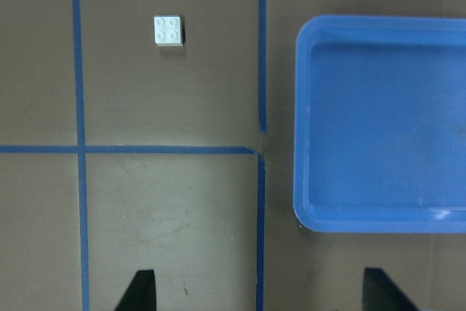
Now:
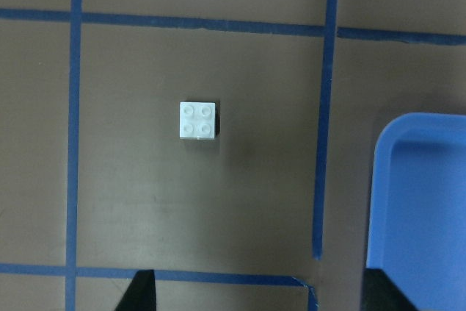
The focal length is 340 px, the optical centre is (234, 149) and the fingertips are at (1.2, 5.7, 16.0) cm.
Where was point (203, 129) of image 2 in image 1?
[172, 36]
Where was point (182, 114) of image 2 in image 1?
[156, 25]
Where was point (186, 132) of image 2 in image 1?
[159, 39]
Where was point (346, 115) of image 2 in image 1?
[277, 25]
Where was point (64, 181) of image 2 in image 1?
[72, 82]
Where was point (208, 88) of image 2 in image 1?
[174, 6]
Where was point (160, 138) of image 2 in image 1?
[141, 46]
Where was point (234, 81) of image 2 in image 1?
[193, 0]
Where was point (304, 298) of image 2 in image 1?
[255, 162]
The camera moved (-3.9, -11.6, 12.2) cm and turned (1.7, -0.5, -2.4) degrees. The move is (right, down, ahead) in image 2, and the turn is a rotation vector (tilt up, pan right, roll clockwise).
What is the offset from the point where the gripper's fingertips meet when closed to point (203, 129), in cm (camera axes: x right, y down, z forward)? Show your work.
In image 1: (172, 36)
Lens distortion: small
Without the rotation = (172, 36) rotated by (-1.7, 0.5, 2.4) degrees = (180, 45)
Parallax in y = 45 − 129 = -84 px
Pixels from centre = 45 − 149 = -104 px
Depth = (focal length × move down − pixels from centre × move ahead) / parallax = (340 × (-11.6) − (-104) × 12.2) / (-84) = (-3944 − (-1268.8)) / (-84) = -2675.2 / (-84) = 31.8 cm
Right of the camera = (x − centre x) × depth / focal length = (203 − 234) × 31.8 / 340 = -2.9 cm
Down from the camera = (y − centre y) × depth / focal length = (129 − 149) × 31.8 / 340 = -1.9 cm
From the fingertips = (right, down, depth) − fingertips = (-2.9, -1.9, 31.8) − (1.2, 5.7, 16.0) = (-4.1, -7.6, 15.8) cm
Between the fingers? no
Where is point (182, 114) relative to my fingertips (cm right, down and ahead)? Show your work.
In image 1: (156, 25)
Lens distortion: small
Without the rotation = (156, 25) rotated by (-1.7, 0.5, 2.4) degrees = (165, 33)
Parallax in y = 33 − 114 = -81 px
Pixels from centre = 33 − 149 = -116 px
Depth = (focal length × move down − pixels from centre × move ahead) / parallax = (340 × (-11.6) − (-116) × 12.2) / (-81) = (-3944 − (-1415.2)) / (-81) = -2528.8 / (-81) = 31.2 cm
Right of the camera = (x − centre x) × depth / focal length = (182 − 234) × 31.2 / 340 = -4.8 cm
Down from the camera = (y − centre y) × depth / focal length = (114 − 149) × 31.2 / 340 = -3.2 cm
From the fingertips = (right, down, depth) − fingertips = (-4.8, -3.2, 31.2) − (1.2, 5.7, 16.0) = (-6.0, -8.9, 15.2) cm
Between the fingers? no
